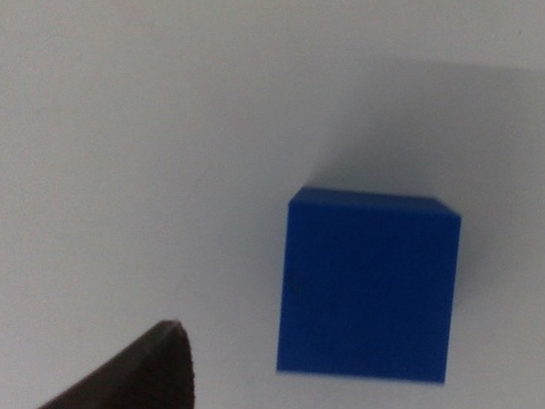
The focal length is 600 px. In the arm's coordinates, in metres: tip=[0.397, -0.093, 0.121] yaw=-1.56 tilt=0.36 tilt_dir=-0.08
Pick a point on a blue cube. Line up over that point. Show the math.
Blue cube: at (370, 284)
Where the gripper would land: (359, 323)
Offset right in the image ≈ 0.003 m
Offset up in the image ≈ 0.011 m
Image right, in the arm's axes = (cos(yaw), sin(yaw)) = (cos(-1.56), sin(-1.56)) = (0.011, -1.000)
Image up, in the arm's axes = (-sin(yaw), cos(yaw)) = (1.000, 0.011)
Move = offset right × image right + offset up × image up = 0.003 × (0.011, -1.000) + 0.011 × (1.000, 0.011) = (0.011, -0.003) m
Target = tip + move = (0.397, -0.093) + (0.011, -0.003) = (0.408, -0.096) m
Length of the move = √(0.011² + (-0.003)²) = 0.011 m
Already lined up (within 0.02 m)? 0.011 < 0.02, so yes
